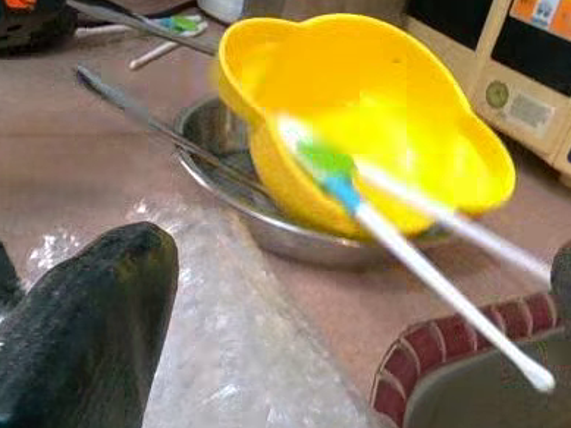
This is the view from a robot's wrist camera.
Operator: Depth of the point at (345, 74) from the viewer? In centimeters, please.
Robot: 29.7 cm
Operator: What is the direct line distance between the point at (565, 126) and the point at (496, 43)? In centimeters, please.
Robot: 8.0 cm
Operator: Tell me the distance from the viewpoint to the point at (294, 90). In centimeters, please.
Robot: 29.0 cm
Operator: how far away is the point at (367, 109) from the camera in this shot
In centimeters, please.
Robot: 30.4 cm
